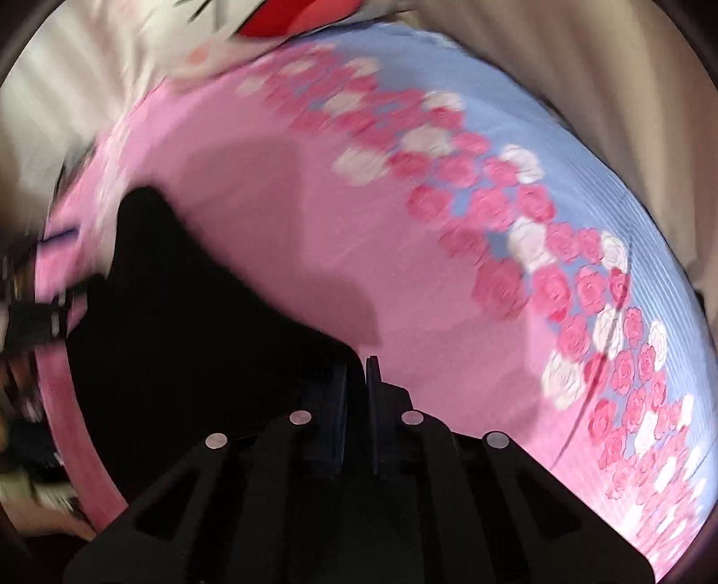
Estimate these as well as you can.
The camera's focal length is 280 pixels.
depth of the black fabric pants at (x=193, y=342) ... 12.1 cm.
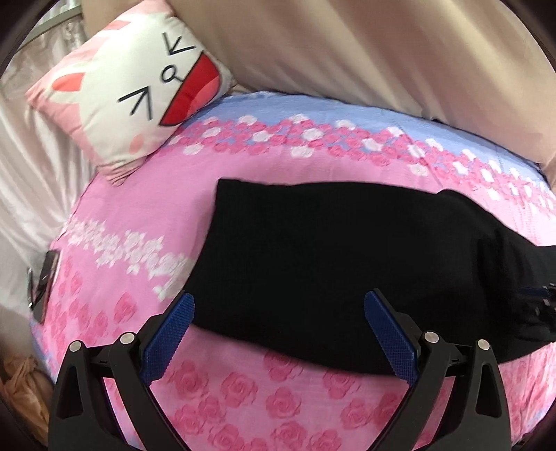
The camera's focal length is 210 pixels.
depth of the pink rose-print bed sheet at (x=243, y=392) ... 14.9 cm.
